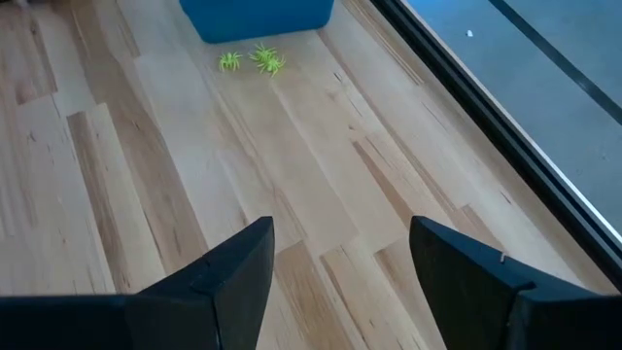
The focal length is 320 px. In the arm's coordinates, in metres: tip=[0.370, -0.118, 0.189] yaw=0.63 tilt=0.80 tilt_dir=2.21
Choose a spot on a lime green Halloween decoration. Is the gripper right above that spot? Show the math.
Lime green Halloween decoration: pixel (229, 58)
Where the gripper would land: (328, 287)
Error right in the image ~ -0.120 m
Error up in the image ~ 0.262 m
Image right, in the arm's axes = (cos(yaw), sin(yaw)) = (cos(0.63), sin(0.63)) = (0.808, 0.589)
Image up, in the arm's axes = (-sin(yaw), cos(yaw)) = (-0.589, 0.808)
Move = error right * image right + error up * image up = -0.120 * (0.808, 0.589) + 0.262 * (-0.589, 0.808) = (-0.251, 0.141) m
New position = tip + move = (0.370, -0.118) + (-0.251, 0.141) = (0.119, 0.023) m
Distance to move = sqrt((-0.251)**2 + 0.141**2) = 0.288 m
Lined up (within 0.02 m)? 0.288 >= 0.02, so no
